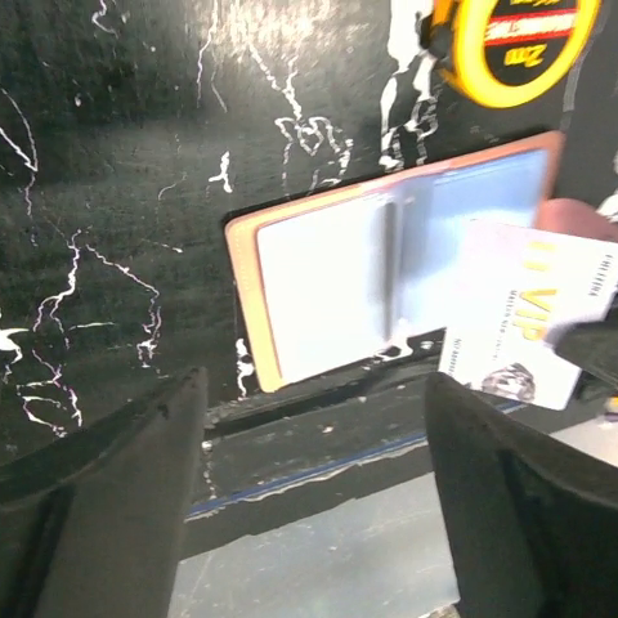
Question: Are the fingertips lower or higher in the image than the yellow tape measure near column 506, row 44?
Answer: lower

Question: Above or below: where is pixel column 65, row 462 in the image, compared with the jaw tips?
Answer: below

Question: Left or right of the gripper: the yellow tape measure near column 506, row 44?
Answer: right

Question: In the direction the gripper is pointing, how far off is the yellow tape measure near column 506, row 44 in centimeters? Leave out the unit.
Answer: 11.2

